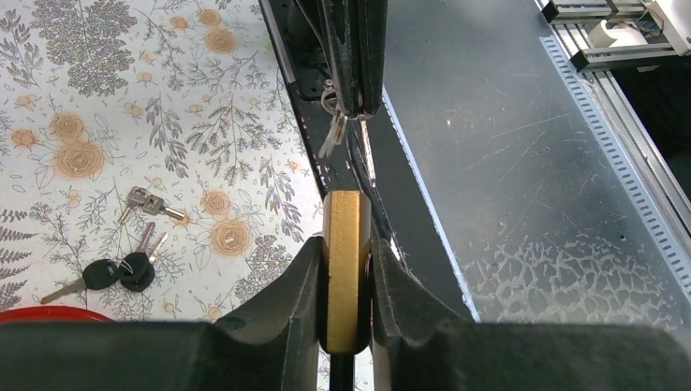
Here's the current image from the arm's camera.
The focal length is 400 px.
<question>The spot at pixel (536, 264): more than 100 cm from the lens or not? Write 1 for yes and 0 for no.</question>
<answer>0</answer>
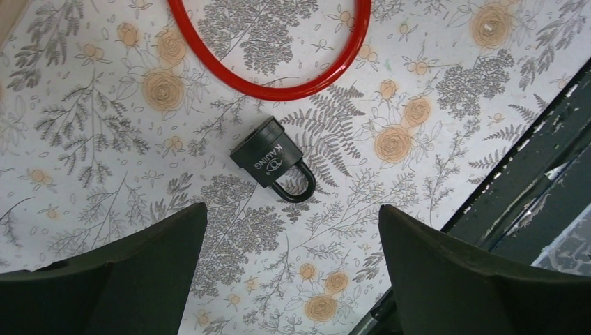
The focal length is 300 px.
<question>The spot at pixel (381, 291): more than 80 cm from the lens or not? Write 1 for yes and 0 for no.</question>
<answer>0</answer>
